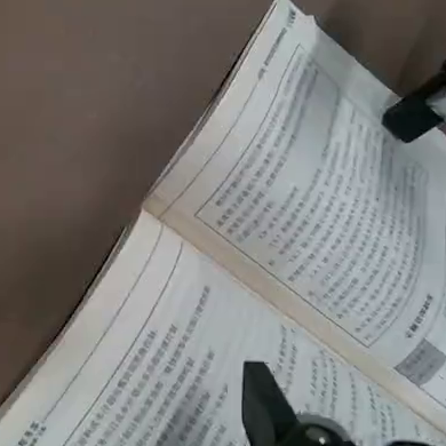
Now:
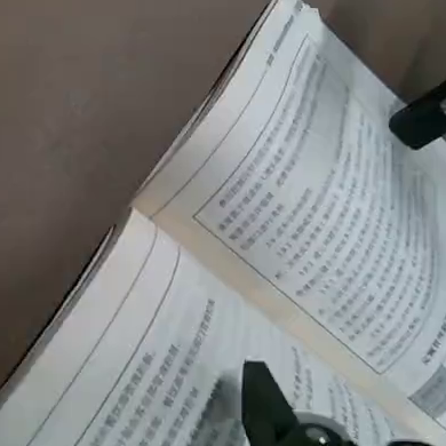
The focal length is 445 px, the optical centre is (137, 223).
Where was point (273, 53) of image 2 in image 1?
[264, 66]
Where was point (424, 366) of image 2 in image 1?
[408, 340]
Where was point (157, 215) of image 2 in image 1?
[163, 215]
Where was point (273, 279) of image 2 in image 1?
[267, 266]
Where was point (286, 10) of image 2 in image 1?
[278, 24]
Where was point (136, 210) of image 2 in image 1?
[145, 211]
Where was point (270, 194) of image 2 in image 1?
[261, 194]
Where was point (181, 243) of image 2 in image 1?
[184, 237]
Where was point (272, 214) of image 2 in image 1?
[264, 210]
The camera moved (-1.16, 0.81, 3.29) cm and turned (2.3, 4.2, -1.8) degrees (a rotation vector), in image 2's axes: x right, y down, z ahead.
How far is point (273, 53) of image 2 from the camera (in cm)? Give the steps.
In image 1: (264, 66)
Lens distortion: small
With the camera's turn undone = (264, 66) rotated by (-2.3, -4.2, 1.8) degrees = (232, 92)
Disparity in x = 232 - 273 = -41 px
Pixels from centre = 232 - 137 = 95 px
Depth = (focal length * move right - pixels from centre * move ahead) / disparity = (445 * (-1.16) - 95 * 3.29) / (-41) = (-516.2 - 312.55) / (-41) = -828.75 / (-41) = 20.2 cm
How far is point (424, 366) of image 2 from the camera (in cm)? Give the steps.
In image 1: (408, 340)
Lens distortion: small
With the camera's turn undone = (408, 340) rotated by (-2.3, -4.2, 1.8) degrees = (364, 362)
Disparity in x = 364 - 424 = -60 px
Pixels from centre = 364 - 137 = 227 px
Depth = (focal length * move right - pixels from centre * move ahead) / disparity = (445 * (-1.16) - 227 * 3.29) / (-60) = (-516.2 - 746.83) / (-60) = -1263.03 / (-60) = 21.1 cm
